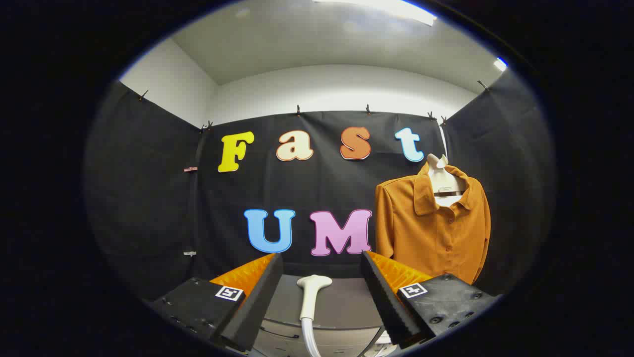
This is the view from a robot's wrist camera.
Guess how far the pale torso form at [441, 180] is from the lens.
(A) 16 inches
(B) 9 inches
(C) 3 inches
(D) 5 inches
A
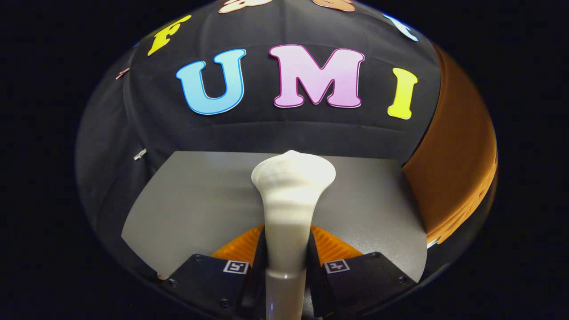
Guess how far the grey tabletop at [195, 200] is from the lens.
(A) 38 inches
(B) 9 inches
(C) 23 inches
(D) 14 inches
B
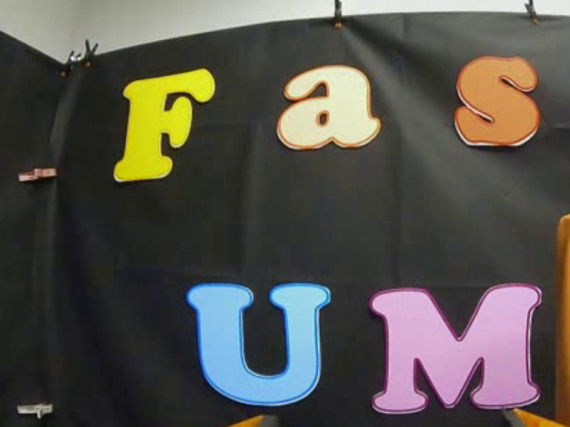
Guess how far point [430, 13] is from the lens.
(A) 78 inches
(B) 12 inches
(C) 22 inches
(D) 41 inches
D
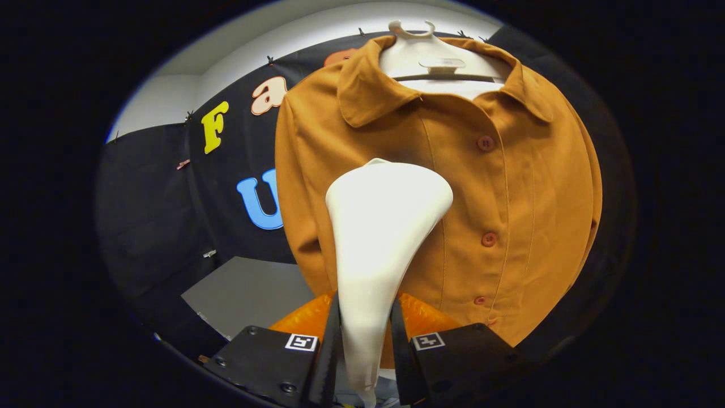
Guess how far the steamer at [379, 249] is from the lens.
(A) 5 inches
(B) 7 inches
A
